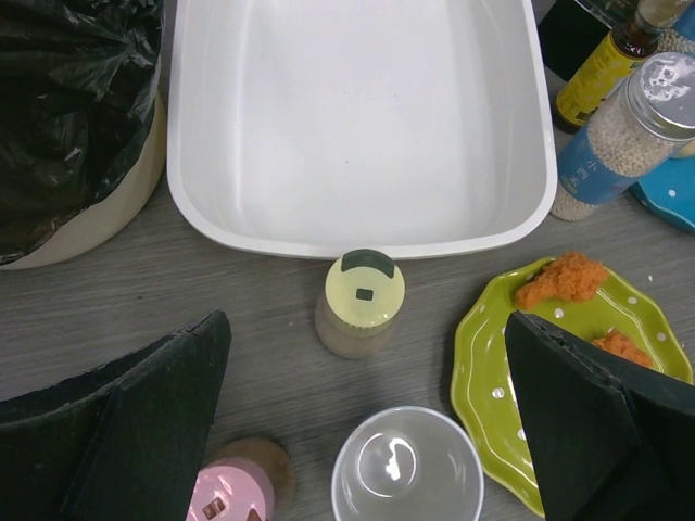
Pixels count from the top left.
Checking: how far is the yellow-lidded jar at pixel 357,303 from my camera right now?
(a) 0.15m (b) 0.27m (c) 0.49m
(b) 0.27m

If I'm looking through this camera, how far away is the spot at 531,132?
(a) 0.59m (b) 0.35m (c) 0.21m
(b) 0.35m

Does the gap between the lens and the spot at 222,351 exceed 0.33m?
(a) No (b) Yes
(a) No

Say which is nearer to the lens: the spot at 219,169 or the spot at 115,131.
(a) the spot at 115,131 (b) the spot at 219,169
(a) the spot at 115,131

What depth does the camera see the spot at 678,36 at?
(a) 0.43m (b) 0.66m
(a) 0.43m

